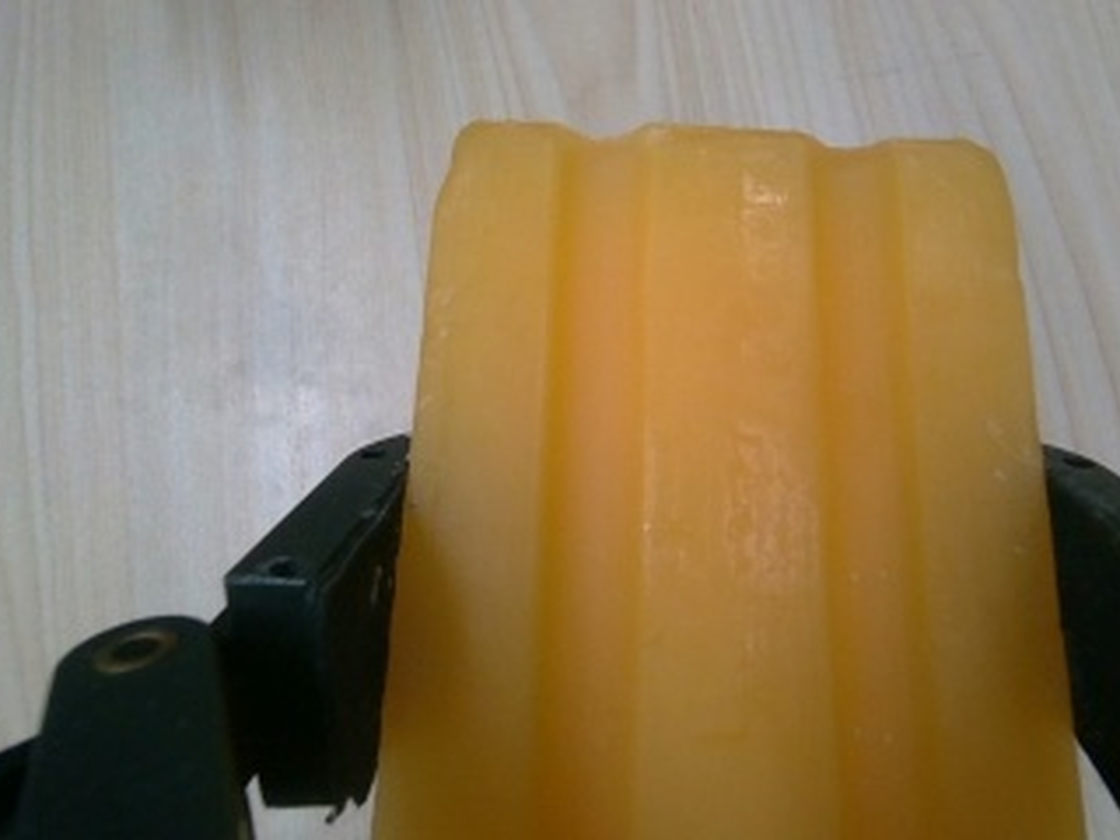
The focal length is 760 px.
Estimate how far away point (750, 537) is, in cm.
7.6
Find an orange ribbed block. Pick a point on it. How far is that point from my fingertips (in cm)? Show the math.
Where the fingertips would meet: pixel (695, 463), depth ≈ 11.2 cm
Orange ribbed block: pixel (726, 621), depth ≈ 7.4 cm
Ahead = object depth − fingertip depth = 7.4 − 11.2 = -3.8 cm
Right of the fingertips ≈ 0.0 cm
Down from the fingertips ≈ 1.3 cm
Straight-line distance = √(ahead² + right² + down²) = √((-3.8)² + 0.0² + 1.3²) = 4.0 cm
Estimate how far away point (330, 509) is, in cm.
7.5
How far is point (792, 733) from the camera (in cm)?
7.2
